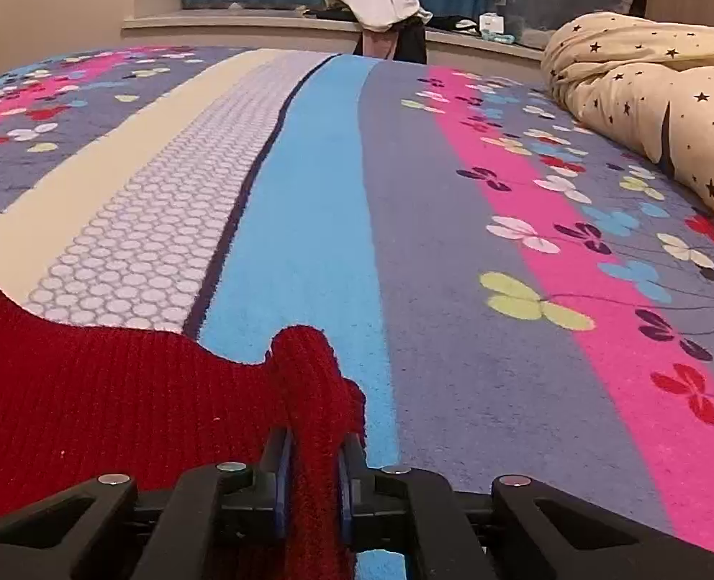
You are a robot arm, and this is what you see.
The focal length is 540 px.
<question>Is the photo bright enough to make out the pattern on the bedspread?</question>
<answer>Yes, the lighting is good enough to see the pattern clearly.</answer>
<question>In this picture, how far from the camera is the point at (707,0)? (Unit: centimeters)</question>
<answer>156.4 cm</answer>
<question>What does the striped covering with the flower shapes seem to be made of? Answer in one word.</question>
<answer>Fabric</answer>
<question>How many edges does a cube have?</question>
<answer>Twelve edges</answer>
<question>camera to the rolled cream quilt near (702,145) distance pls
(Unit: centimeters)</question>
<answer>58.3 cm</answer>
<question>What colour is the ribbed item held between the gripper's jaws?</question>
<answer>Dark red</answer>
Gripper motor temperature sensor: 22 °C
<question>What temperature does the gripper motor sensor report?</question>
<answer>The gripper motor sensor reports 22 °C.</answer>
